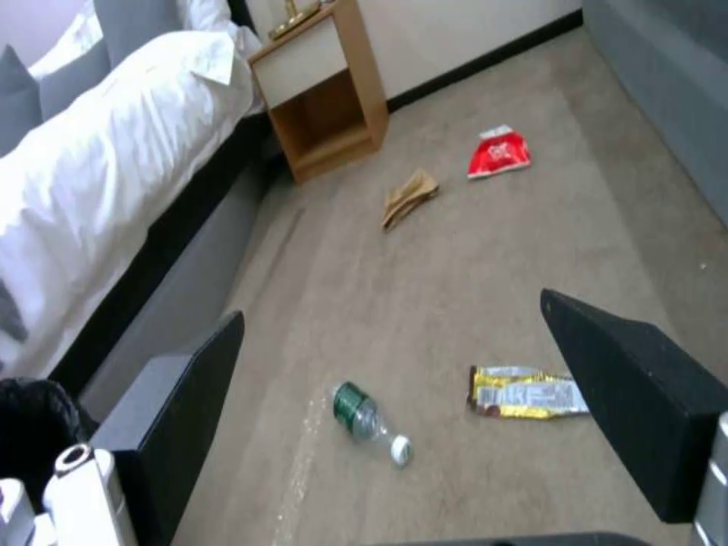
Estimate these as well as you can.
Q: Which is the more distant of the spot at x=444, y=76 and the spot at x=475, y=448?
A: It's the spot at x=444, y=76.
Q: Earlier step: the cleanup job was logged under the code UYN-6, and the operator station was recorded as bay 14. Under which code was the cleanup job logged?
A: UYN-6
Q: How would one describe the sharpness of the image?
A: Somewhat soft, with limited fine detail.
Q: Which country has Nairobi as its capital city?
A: Kenya
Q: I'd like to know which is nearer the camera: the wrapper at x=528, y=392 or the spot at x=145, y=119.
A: Looks like the wrapper at x=528, y=392.
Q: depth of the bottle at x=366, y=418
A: It's roughly 0.634 m from the lens.
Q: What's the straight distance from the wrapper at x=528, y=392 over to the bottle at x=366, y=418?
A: About 0.260 m apart.
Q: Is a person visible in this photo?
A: No, none is visible.
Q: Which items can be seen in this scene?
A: A bottle, wrappers, crumpled brown item, bed, nightstand and black bag.
